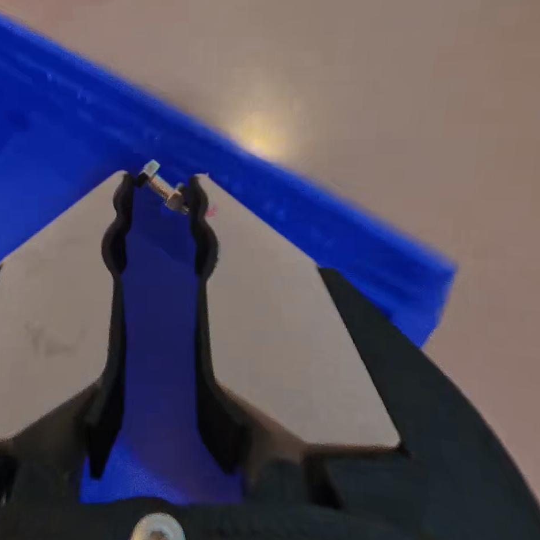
In this image, the depth of pixel (x=107, y=497) is roughly 253mm.
The distance between the lens and pixel (x=473, y=294) is 277mm.
Relative to the camera, pixel (x=126, y=454) sits at a depth of 257mm.
The estimated depth of pixel (x=398, y=436) from the camera is 73mm.
